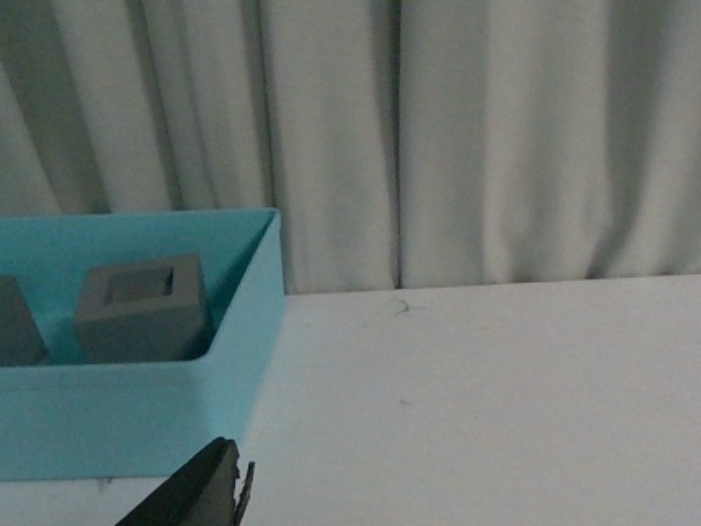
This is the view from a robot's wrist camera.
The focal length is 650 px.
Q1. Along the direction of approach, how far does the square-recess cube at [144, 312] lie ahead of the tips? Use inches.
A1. About 13.1 inches.

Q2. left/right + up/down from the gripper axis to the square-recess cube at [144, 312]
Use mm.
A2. Go 215 millimeters to the left and 181 millimeters down.

